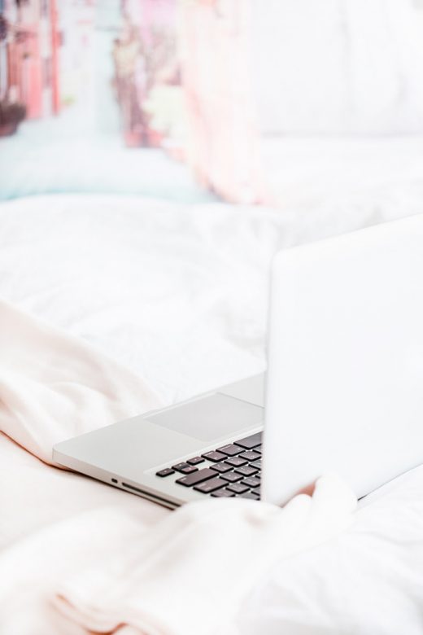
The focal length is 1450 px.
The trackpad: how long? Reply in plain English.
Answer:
Roughly 0.12 metres at its longest.
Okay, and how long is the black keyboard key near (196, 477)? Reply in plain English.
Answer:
About 0.04 metres, I think.
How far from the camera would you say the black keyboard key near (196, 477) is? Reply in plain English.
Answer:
1.31 metres or so.
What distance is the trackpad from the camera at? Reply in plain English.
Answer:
It's about 1.50 metres away.
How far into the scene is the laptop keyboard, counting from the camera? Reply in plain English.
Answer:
Roughly 1.34 metres from the viewpoint.
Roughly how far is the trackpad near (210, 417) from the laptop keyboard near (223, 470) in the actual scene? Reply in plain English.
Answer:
They're about 0.16 metres apart.
